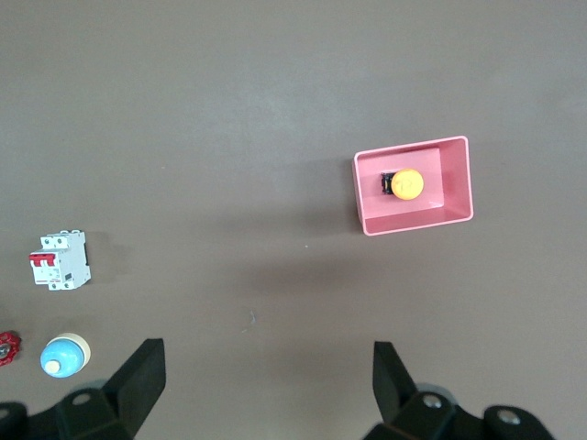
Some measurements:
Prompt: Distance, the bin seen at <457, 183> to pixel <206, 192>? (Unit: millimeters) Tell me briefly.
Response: Around 352 millimeters, point to point.

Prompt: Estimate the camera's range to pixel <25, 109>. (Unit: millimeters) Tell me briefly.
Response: The camera is 496 millimeters from pixel <25, 109>.

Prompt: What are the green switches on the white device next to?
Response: The switches on the white device are red, not green.

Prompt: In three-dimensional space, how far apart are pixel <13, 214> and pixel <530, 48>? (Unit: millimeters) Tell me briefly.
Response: Around 782 millimeters.

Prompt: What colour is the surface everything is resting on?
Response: Grey

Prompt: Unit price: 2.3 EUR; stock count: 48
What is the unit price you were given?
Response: 2.3 EUR

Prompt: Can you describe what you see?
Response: I see a grey surface with a pink tray holding a yellow-topped item, a white device with red switches, a round blue and white object, a red object at the left edge, and my two black gripper fingers at the bottom.

